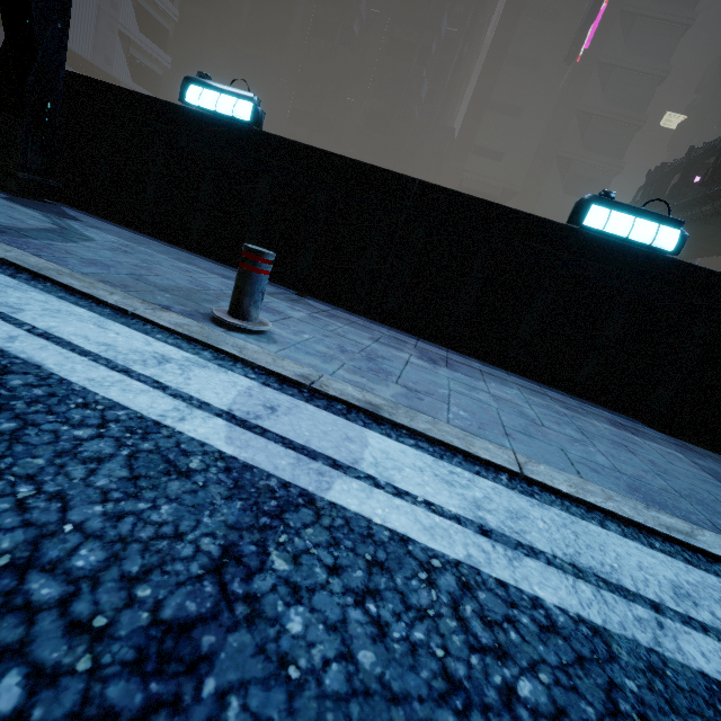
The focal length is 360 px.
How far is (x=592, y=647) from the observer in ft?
3.31

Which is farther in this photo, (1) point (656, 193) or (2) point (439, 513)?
(1) point (656, 193)

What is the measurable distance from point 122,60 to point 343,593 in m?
69.1

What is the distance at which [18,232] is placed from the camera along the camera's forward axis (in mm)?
3254

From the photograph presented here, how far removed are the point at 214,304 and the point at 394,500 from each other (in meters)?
2.50

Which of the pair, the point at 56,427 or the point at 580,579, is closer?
the point at 56,427

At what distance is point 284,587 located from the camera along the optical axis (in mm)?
873

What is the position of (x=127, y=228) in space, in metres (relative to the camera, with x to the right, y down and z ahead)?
(-3.78, -2.15, 5.86)

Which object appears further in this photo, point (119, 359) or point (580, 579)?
point (119, 359)

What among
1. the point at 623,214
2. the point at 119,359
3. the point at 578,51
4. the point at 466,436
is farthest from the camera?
the point at 578,51

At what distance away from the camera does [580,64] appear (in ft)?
162

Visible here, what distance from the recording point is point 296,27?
56656mm

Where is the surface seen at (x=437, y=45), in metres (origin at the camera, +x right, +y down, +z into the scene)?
(11.20, -45.72, 52.34)

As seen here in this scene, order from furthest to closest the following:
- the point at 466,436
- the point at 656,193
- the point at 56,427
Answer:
1. the point at 656,193
2. the point at 466,436
3. the point at 56,427

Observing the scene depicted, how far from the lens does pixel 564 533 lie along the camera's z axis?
152cm

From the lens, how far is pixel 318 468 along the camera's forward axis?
1.38 m

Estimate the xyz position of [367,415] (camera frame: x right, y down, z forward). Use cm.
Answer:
(4, 31, 204)

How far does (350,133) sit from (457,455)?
67.0 m

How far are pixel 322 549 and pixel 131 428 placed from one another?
774mm

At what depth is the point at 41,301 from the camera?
2008mm

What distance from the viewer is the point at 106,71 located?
45.9 m

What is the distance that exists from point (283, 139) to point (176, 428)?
17.0 ft

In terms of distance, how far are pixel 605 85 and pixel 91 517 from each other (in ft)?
233
